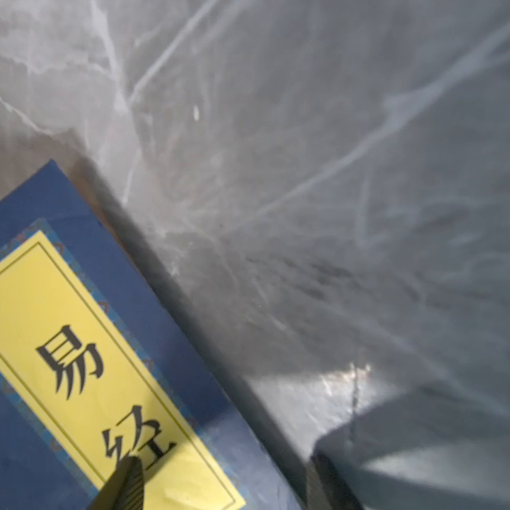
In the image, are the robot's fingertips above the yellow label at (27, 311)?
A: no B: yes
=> A: no
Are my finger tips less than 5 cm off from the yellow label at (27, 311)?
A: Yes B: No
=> B: No
